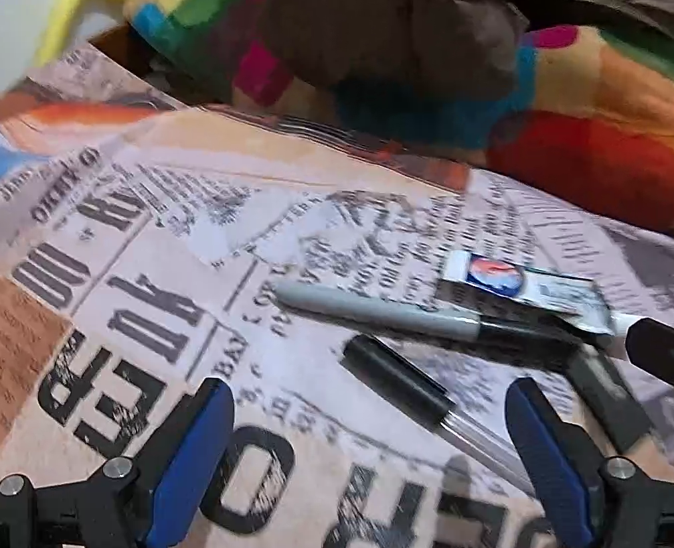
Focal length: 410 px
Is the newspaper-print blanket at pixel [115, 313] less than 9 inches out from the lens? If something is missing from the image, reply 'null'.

Yep

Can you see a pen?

Yep

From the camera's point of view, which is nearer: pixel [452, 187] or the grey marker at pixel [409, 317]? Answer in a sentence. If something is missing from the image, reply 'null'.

The grey marker at pixel [409, 317] is closer to the camera.

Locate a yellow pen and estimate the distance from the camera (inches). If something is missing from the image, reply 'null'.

null

